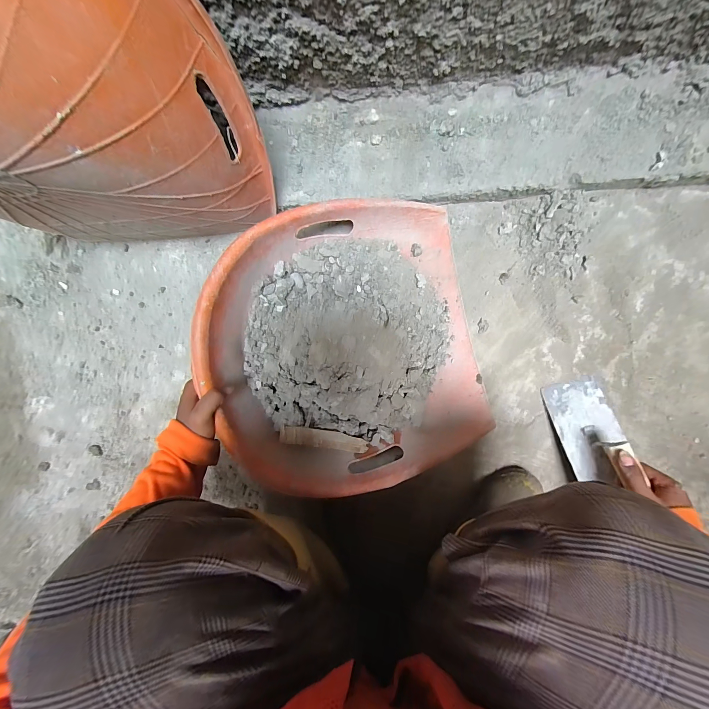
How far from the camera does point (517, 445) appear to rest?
55.5 centimetres

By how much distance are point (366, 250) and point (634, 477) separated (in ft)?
1.68

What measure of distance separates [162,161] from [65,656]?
0.38 metres

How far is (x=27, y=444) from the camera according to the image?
1.841 feet

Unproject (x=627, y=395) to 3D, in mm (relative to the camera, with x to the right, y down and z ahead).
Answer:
(483, 73, 534)

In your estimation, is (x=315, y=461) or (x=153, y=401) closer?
(x=315, y=461)

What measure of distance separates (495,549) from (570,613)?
5.8 centimetres

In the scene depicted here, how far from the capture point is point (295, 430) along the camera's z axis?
474 millimetres

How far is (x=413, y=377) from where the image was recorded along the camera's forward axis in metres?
0.49

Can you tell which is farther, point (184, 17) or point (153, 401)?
point (153, 401)

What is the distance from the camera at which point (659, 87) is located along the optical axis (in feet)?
1.40

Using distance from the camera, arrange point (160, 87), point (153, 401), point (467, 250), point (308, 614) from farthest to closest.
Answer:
point (153, 401), point (467, 250), point (308, 614), point (160, 87)

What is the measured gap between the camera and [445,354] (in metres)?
0.52

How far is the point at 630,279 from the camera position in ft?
1.68

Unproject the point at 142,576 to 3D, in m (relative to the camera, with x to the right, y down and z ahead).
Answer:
(-0.131, 0.138, 0.187)

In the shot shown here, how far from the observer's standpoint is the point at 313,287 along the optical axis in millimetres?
492

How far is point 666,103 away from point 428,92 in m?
0.35

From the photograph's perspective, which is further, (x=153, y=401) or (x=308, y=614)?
(x=153, y=401)

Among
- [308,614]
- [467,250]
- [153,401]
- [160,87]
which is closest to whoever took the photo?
[160,87]

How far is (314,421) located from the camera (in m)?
0.48

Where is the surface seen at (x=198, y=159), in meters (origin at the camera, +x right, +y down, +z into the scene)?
(-0.168, -0.211, 0.326)

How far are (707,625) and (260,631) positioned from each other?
0.27 m

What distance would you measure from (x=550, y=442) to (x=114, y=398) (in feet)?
2.68
